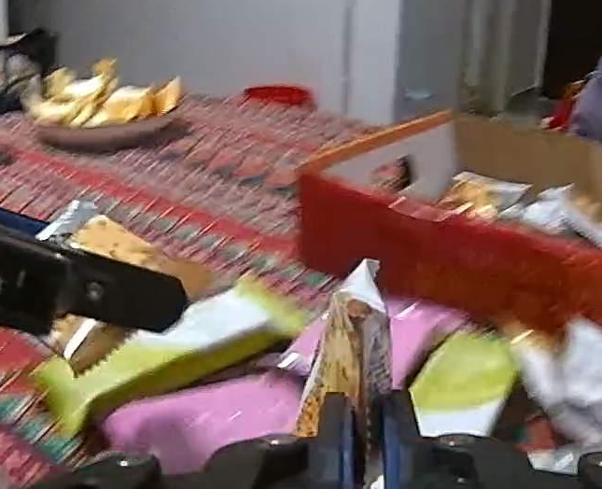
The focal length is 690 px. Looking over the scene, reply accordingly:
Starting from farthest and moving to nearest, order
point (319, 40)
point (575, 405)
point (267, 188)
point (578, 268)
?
point (319, 40)
point (267, 188)
point (578, 268)
point (575, 405)

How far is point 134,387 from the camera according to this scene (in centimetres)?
30.8

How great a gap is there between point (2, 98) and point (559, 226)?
2.23 m

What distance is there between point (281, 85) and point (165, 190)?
2738 mm

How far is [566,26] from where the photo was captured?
14.594 ft

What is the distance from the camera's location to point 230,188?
609 mm

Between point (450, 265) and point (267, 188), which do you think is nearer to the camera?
point (450, 265)

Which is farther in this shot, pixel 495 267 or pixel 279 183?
pixel 279 183

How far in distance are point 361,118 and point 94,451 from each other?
293.2 cm

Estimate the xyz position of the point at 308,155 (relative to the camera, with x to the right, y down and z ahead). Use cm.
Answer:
(0.7, -9.1, 70.5)

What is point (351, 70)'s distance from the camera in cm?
306.5

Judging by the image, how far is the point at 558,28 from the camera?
448.6 centimetres

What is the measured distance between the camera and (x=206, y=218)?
21.26 inches

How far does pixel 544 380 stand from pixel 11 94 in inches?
93.74

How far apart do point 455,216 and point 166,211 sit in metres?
0.26

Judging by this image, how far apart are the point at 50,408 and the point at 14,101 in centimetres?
225.4

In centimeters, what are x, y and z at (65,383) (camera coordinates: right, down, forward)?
(-10.9, 6.3, 30.3)

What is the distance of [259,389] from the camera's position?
30.6 cm

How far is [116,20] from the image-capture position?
378.4 cm

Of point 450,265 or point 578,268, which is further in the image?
point 450,265

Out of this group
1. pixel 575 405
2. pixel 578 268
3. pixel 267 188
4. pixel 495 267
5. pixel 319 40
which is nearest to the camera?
pixel 575 405

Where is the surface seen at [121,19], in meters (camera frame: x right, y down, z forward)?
(-1.046, -1.283, 3.759)

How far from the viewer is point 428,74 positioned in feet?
10.60
